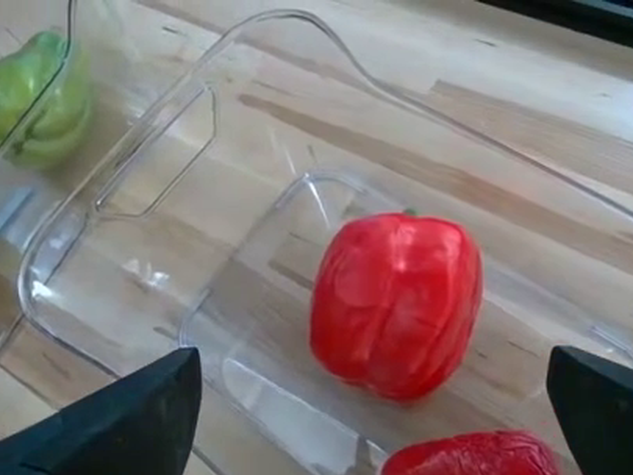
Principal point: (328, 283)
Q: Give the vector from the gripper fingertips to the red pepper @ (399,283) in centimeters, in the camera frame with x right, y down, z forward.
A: (1.4, -1.9, 9.9)
